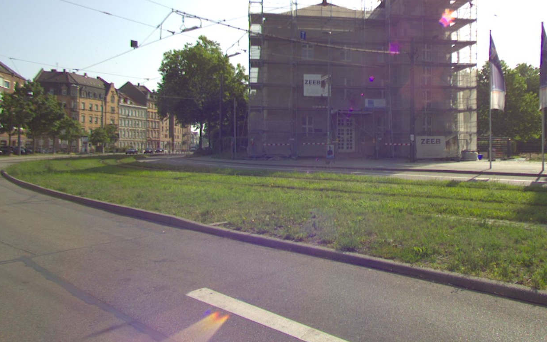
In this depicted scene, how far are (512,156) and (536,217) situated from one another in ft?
121

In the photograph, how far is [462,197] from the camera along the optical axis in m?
10.8

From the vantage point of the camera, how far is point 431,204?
9.60 m

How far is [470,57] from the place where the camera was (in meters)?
38.4

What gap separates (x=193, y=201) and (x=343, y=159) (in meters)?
29.2

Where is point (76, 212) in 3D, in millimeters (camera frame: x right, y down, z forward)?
(-4403, 893, 10675)

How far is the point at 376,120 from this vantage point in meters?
40.6

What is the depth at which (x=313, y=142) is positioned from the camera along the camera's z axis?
40.3 meters

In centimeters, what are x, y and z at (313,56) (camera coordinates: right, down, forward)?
(373, -1019, 4003)

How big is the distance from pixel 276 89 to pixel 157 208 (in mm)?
30091

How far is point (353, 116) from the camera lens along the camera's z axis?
37806mm

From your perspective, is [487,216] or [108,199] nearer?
[487,216]

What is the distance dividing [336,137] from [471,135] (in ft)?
41.7

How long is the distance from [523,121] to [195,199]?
194 feet

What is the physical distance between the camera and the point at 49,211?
1128 cm

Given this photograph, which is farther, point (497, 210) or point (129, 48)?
point (129, 48)

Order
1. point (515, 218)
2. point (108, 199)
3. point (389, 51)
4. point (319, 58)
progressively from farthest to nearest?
point (319, 58) > point (389, 51) > point (108, 199) > point (515, 218)

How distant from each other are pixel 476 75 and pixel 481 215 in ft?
112

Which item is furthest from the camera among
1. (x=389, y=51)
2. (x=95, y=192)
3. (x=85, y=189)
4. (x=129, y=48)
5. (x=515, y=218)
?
(x=389, y=51)

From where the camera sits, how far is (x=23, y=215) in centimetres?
1084

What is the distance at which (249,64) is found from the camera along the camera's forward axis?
1507 inches

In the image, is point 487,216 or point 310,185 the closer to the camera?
point 487,216

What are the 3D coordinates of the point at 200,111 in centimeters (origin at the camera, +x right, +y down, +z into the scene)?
(-974, -775, 6050)
